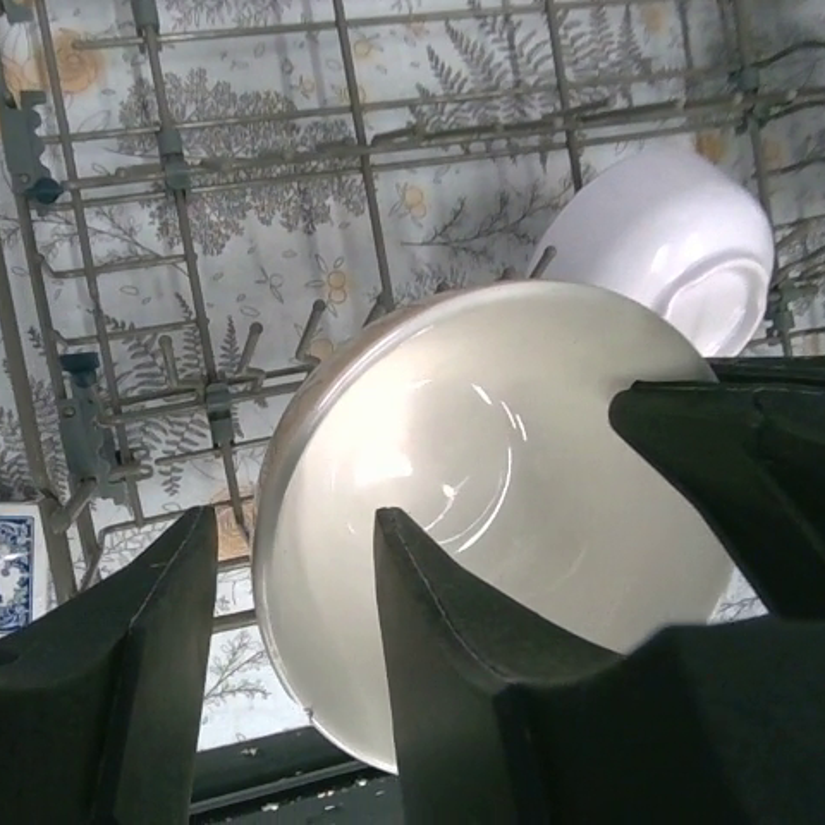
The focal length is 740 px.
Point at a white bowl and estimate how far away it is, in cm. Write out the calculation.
Pixel: (659, 236)
Edge pixels: (576, 195), (767, 286)
Size in the image = sqrt((767 - 576)**2 + (286 - 195)**2) = 212 px
Actual size ~ 8.5 cm
Distance from the camera = focal length * actual size / size in the image = 740 * 8.5 / 212 = 29.7 cm
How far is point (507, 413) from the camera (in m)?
0.193
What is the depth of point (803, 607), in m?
0.152
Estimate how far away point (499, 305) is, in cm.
16.0
